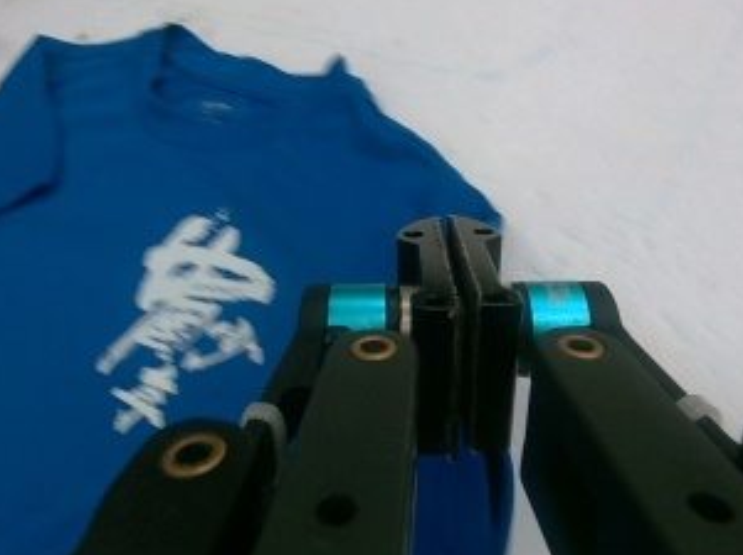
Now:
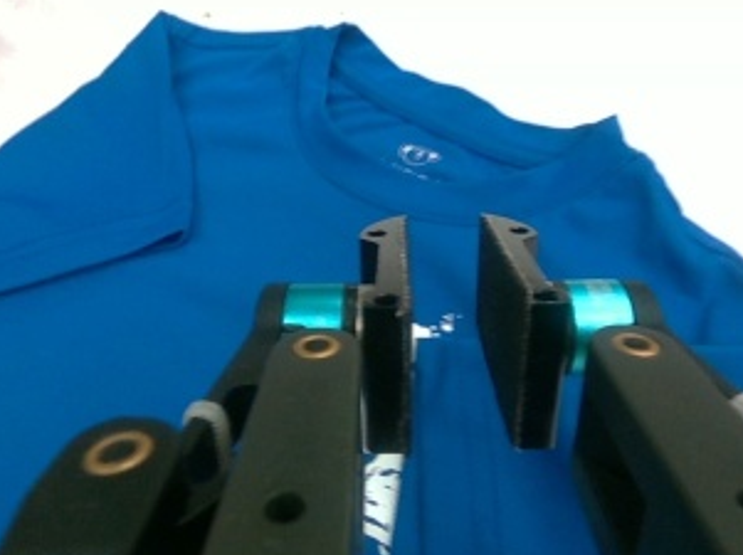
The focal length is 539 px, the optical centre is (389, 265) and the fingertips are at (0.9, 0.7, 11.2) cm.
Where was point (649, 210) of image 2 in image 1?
[356, 114]
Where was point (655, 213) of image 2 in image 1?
[360, 115]
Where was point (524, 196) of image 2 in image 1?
[280, 122]
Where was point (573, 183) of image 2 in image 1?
[310, 108]
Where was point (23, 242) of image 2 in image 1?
out of view
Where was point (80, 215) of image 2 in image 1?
out of view
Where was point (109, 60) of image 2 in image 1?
[4, 77]
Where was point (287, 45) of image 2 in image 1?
[129, 47]
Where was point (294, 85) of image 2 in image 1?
[136, 75]
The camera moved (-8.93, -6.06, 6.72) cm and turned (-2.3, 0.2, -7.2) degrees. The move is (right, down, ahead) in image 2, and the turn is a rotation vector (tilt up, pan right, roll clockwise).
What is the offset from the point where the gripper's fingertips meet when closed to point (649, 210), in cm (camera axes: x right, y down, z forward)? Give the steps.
In image 1: (356, 114)
Lens distortion: small
Corrected for the turn = (356, 114) rotated by (2.3, -0.2, 7.2) degrees = (374, 87)
Parallax in x = 374 - 649 = -275 px
Pixels from centre = 374 - 389 = -15 px
Depth = (focal length * move right - pixels from centre * move ahead) / parallax = (539 * (-8.93) - (-15) * 6.72) / (-275) = (-4813.27 - (-100.8)) / (-275) = -4712.47 / (-275) = 17.1 cm
Right of the camera = (x - centre x) * depth / focal length = (649 - 389) * 17.1 / 539 = 8.2 cm
Down from the camera = (y - centre y) * depth / focal length = (210 - 265) * 17.1 / 539 = -1.7 cm
Offset = (right, down, depth) - fingertips = (8.2, -1.7, 17.1) - (0.9, 0.7, 11.2) = (7.3, -2.4, 5.9) cm
Would closing now pinch that exact spot? no
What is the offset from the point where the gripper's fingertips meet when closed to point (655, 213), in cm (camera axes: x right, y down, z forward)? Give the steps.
In image 1: (360, 115)
Lens distortion: small
Corrected for the turn = (360, 115) rotated by (2.3, -0.2, 7.2) degrees = (378, 89)
Parallax in x = 378 - 655 = -277 px
Pixels from centre = 378 - 389 = -11 px
Depth = (focal length * move right - pixels from centre * move ahead) / parallax = (539 * (-8.93) - (-11) * 6.72) / (-277) = (-4813.27 - (-73.92)) / (-277) = -4739.35 / (-277) = 17.1 cm
Right of the camera = (x - centre x) * depth / focal length = (655 - 389) * 17.1 / 539 = 8.4 cm
Down from the camera = (y - centre y) * depth / focal length = (213 - 265) * 17.1 / 539 = -1.6 cm
Offset = (right, down, depth) - fingertips = (8.4, -1.6, 17.1) - (0.9, 0.7, 11.2) = (7.5, -2.3, 5.9) cm
Would closing now pinch that exact spot? no
